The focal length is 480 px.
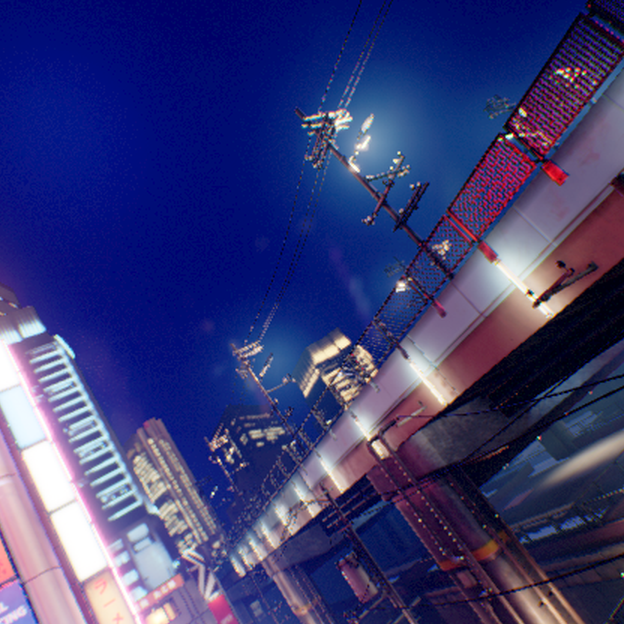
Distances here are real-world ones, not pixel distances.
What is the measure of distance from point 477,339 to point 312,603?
27.4m

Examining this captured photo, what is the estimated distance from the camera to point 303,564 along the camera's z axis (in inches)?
1368

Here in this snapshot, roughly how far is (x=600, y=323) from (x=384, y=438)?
7.90 meters

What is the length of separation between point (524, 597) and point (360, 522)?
22.7m

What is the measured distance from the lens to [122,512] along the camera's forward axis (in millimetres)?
67431

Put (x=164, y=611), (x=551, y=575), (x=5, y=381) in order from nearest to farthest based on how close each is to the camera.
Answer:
(x=5, y=381) → (x=551, y=575) → (x=164, y=611)

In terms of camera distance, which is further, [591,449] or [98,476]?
[98,476]

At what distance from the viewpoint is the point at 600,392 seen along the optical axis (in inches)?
2362

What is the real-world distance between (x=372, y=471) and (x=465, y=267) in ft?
31.9

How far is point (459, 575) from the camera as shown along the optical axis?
16.8 meters

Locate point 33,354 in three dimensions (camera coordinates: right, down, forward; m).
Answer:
(-46.14, 7.35, 77.60)

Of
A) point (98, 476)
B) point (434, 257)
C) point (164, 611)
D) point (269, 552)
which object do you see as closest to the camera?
point (434, 257)

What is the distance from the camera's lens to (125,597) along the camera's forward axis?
19960 mm

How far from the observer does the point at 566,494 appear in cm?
3561

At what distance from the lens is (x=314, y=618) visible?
1266 inches

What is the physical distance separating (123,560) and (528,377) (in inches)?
2620

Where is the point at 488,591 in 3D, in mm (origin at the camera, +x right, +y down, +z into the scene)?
(5887, 9417, 15688)

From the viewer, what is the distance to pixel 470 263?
13193mm

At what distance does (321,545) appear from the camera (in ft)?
114

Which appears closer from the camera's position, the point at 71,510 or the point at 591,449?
the point at 71,510

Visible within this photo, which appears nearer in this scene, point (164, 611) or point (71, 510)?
point (71, 510)

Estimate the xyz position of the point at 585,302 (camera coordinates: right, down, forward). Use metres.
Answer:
(7.69, -0.21, 13.84)

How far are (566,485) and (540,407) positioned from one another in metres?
24.0
